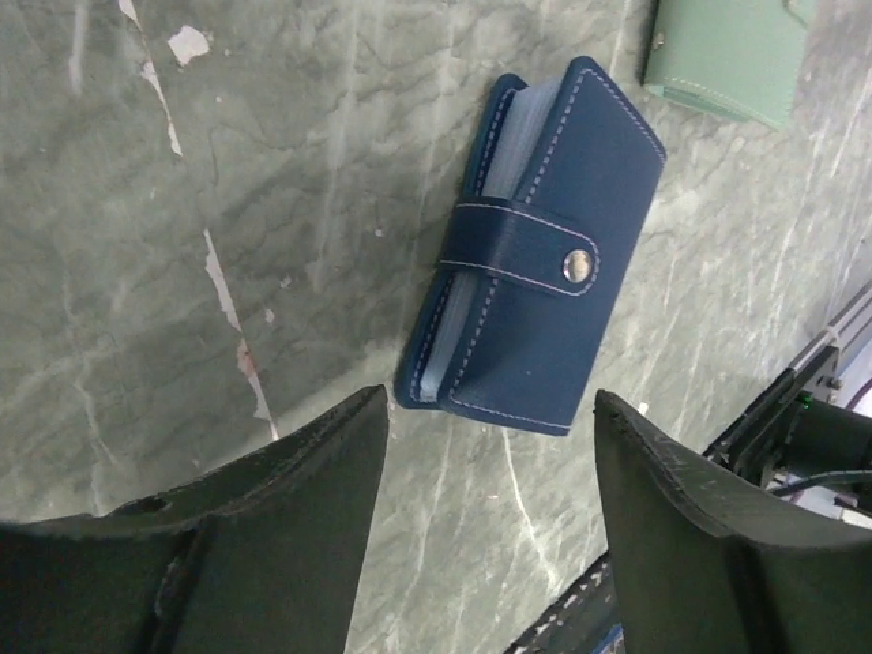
Prompt: Wedging a spacer between the pale green wallet and the silver snap stud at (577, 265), should it be placed just left or right of the silver snap stud in the image?
Response: right

Prompt: From the camera, which is not to the left of the other, the pale green wallet or the silver snap stud?
Response: the pale green wallet

